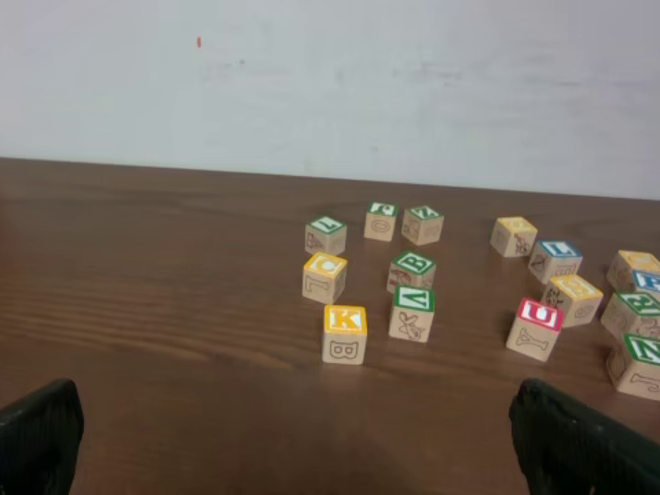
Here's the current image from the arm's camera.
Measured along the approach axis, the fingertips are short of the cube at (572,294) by 9.1 in.
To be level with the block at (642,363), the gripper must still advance 6.2 in.
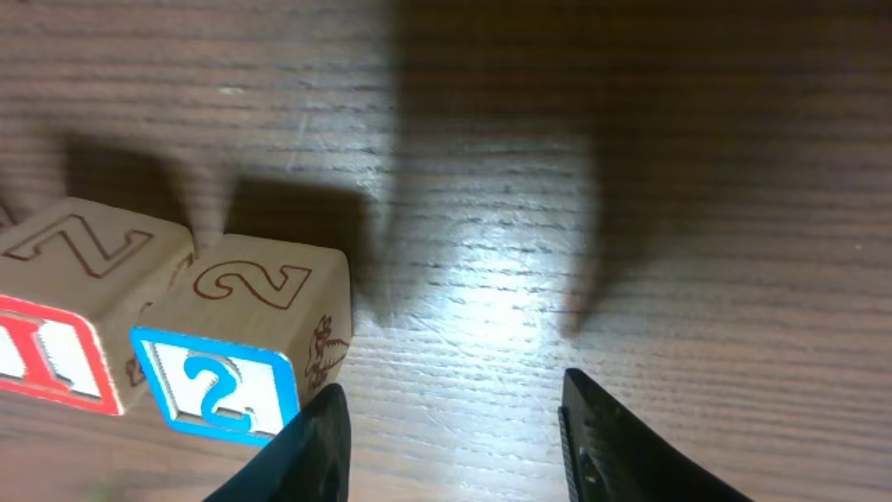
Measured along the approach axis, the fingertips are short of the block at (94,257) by 0.2 in.
